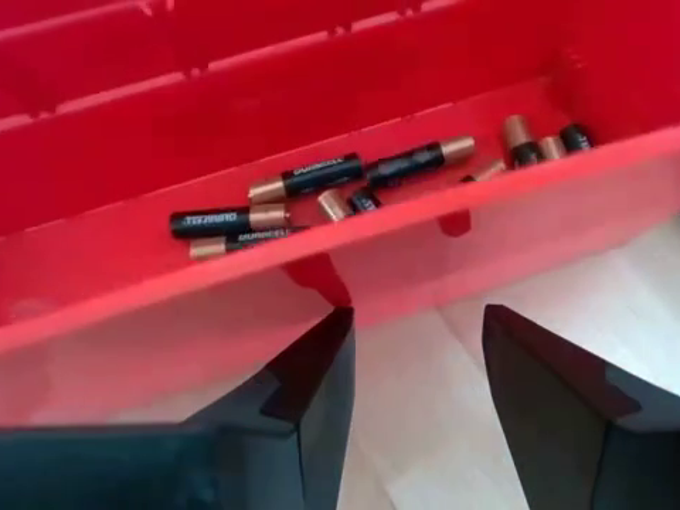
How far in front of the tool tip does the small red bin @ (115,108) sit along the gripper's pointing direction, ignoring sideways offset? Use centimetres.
About 5.3 centimetres, forward only.

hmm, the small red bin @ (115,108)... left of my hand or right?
Confirmed: left.

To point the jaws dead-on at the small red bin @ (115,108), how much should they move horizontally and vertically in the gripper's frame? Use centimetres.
Shift 9.3 centimetres to the left and 4.9 centimetres up.

